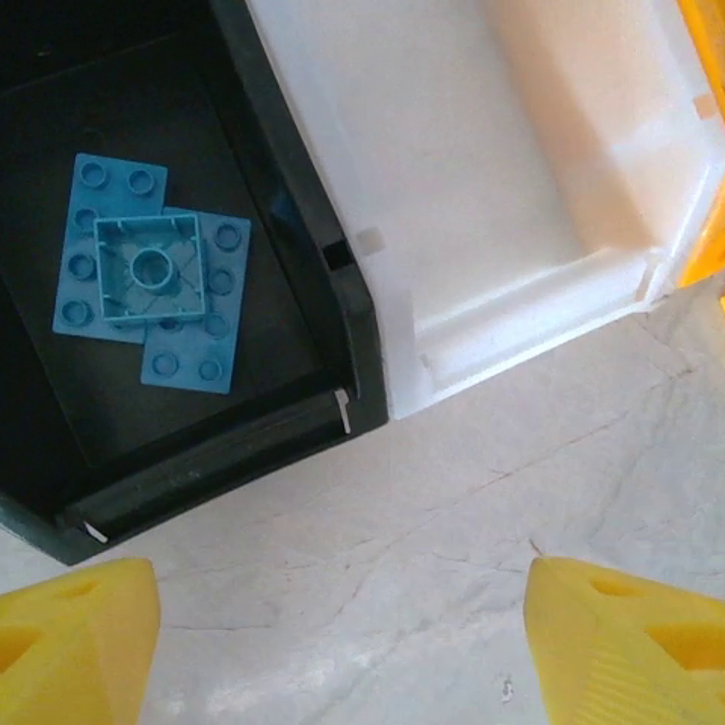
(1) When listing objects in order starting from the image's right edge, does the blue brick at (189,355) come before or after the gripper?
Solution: after
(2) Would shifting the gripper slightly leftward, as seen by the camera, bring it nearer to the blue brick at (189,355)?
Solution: yes
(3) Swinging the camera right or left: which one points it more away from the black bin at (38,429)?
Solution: right
